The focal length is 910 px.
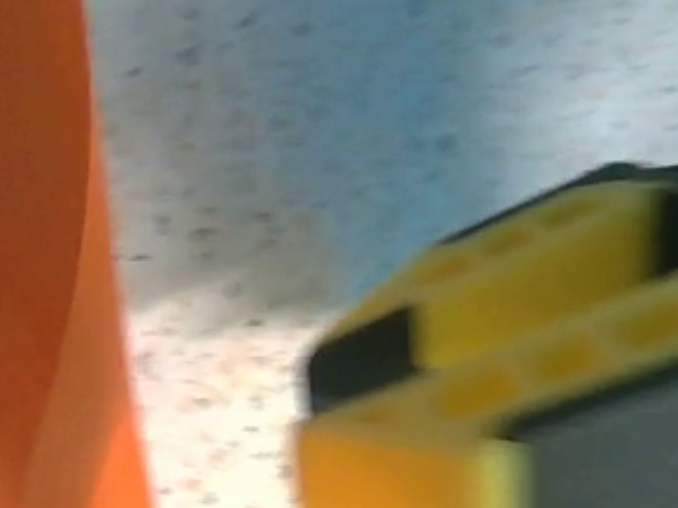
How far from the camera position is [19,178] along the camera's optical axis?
137 millimetres

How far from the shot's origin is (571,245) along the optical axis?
144mm

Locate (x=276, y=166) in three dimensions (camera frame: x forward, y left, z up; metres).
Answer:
(0.176, 0.012, 0.017)

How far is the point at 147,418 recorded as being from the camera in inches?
6.22

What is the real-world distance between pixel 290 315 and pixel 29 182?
0.06 meters

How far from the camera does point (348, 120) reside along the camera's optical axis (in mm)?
189

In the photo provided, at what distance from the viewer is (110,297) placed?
0.15 meters

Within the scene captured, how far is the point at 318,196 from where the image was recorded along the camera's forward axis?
0.18 metres

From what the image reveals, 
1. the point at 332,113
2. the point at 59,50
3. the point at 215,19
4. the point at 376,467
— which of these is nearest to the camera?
the point at 376,467

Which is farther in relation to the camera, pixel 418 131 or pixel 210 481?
pixel 418 131

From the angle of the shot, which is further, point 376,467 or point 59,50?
point 59,50

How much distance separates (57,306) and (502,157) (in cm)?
12.3

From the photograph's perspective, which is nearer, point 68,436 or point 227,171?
point 68,436

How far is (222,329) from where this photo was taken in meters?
0.17

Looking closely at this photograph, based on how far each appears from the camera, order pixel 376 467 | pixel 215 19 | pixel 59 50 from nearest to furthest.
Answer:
pixel 376 467 < pixel 59 50 < pixel 215 19

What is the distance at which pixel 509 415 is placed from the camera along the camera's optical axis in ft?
0.34

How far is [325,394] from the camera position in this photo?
15.0 cm

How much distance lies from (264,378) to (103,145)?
0.183ft

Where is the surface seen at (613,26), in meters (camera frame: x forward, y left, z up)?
(0.260, -0.077, 0.064)

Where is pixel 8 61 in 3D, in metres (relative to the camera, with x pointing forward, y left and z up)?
(0.134, 0.050, 0.029)

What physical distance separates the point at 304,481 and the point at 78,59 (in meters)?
0.07

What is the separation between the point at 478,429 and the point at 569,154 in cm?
15.8

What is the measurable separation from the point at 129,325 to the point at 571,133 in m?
0.14
